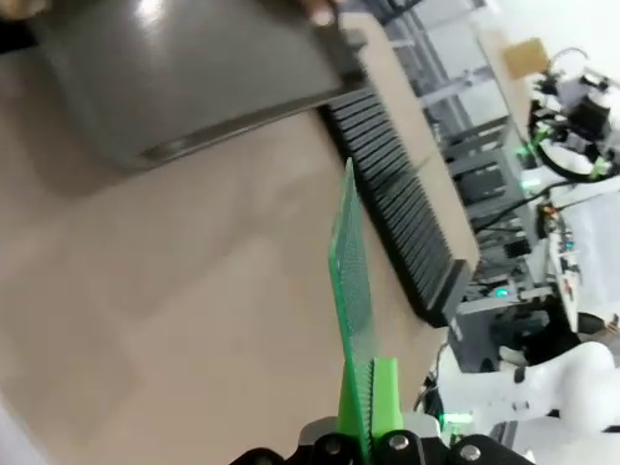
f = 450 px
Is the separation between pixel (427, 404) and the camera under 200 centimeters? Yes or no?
Yes.
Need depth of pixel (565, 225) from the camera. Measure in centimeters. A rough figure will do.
257 centimeters, roughly.
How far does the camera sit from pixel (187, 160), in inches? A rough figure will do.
Roughly 17 inches.
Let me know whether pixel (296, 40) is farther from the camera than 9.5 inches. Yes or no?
Yes.
